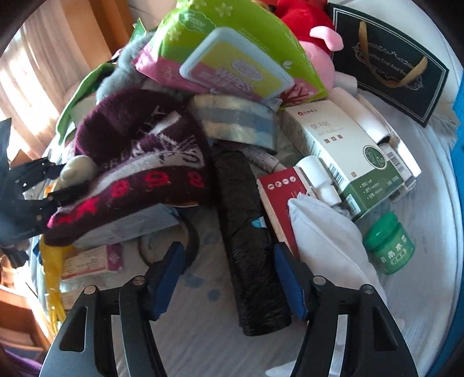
With the gripper opened to 0.015 m, will the black roll fit between the fingers?
Nope.
